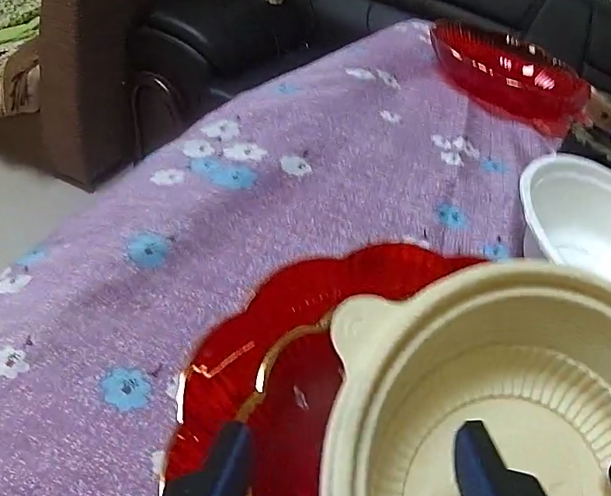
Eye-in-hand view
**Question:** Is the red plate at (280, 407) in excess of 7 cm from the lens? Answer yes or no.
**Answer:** yes

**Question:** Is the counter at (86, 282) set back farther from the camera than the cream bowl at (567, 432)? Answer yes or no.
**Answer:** yes

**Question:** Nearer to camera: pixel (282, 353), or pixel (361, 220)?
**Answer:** pixel (282, 353)

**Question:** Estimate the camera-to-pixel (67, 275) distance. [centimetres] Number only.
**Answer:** 21.9

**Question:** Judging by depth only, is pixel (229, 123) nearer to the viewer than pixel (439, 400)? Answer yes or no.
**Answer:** no

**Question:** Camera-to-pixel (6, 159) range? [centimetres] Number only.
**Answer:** 147.6

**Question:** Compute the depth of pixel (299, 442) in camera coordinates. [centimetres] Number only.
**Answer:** 16.2

